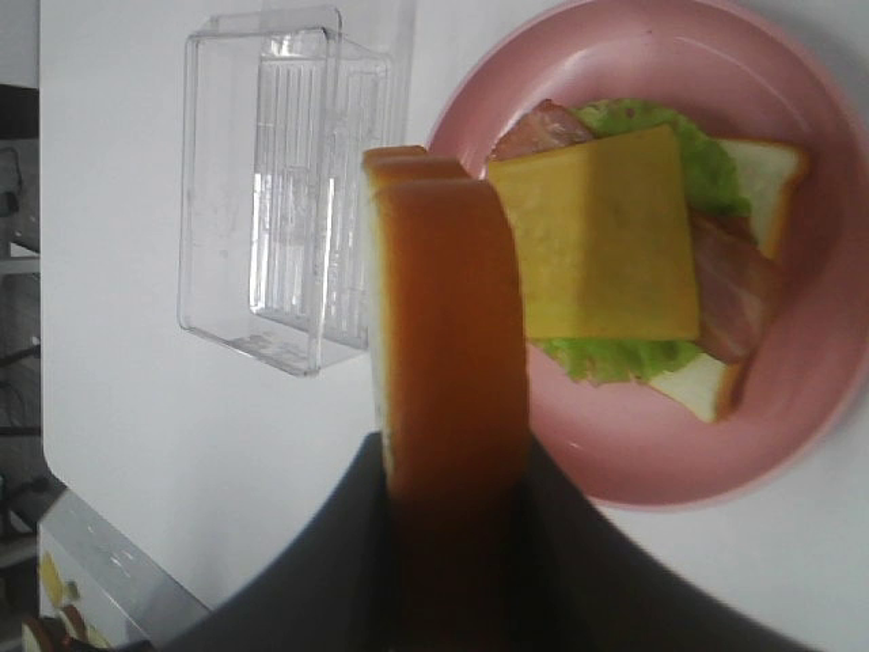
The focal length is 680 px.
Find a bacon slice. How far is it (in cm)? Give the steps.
Location: (547, 128)
Edge pixels: (533, 109), (543, 151)
Size in the image = √((543 - 533)² + (151 - 109)²) = 43 px
True size ≈ 1.9 cm
Distance = focal length · true size / size in the image = 680 · 1.9 / 43 = 30.0 cm
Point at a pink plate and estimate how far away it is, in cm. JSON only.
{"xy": [710, 60], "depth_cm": 26.8}
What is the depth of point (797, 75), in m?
0.239
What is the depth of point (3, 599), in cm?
264.8
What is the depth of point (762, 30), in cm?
23.7
